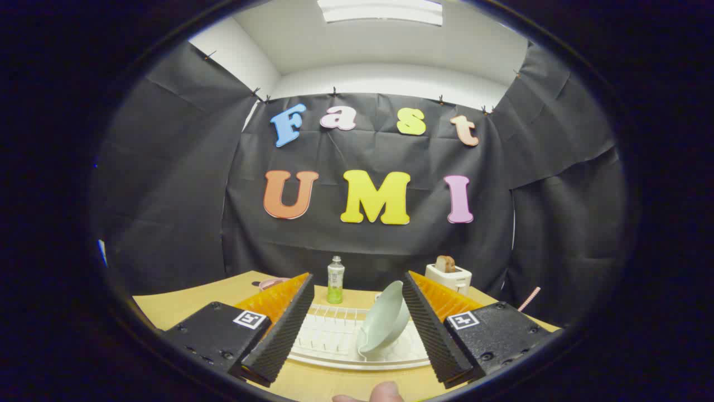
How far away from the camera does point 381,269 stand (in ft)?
2.745

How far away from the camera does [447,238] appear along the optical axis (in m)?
0.871

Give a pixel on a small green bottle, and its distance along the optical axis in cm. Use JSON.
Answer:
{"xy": [336, 287], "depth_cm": 57.4}

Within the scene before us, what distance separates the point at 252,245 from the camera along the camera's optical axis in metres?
0.831

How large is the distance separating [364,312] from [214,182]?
3.459 feet

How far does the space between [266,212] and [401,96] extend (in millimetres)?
1259

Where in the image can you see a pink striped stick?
[529,298]

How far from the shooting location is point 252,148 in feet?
3.027

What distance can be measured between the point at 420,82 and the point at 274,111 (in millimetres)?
1231

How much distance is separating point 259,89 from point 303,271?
1538mm

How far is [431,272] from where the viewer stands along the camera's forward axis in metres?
0.613

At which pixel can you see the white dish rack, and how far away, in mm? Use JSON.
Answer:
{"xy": [329, 337], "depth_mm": 331}

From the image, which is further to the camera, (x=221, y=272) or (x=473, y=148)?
(x=473, y=148)

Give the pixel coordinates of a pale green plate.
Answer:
(384,324)

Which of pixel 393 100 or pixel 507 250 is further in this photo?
pixel 393 100

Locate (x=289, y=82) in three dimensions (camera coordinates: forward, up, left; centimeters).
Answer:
(119.9, 135.1, 69.2)

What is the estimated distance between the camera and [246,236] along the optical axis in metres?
0.834

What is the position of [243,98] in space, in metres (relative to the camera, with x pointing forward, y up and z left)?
(0.827, 0.879, 0.851)

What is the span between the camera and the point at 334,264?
0.597 m

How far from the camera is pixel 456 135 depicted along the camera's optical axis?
980mm

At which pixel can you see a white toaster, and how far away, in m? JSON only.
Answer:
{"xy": [449, 276], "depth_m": 0.510}

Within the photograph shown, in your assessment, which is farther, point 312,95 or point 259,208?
point 312,95
